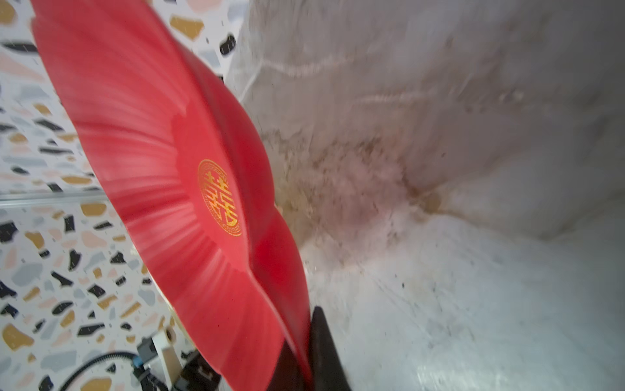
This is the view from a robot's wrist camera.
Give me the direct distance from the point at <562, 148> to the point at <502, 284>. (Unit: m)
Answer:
~0.06 m
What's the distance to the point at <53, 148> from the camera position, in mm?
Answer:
~540 mm
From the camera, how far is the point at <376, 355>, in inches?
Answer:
~7 in
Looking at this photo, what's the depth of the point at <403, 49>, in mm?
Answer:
~148 mm
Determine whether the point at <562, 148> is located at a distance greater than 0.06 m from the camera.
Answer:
Yep
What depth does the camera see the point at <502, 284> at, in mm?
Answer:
~112 mm
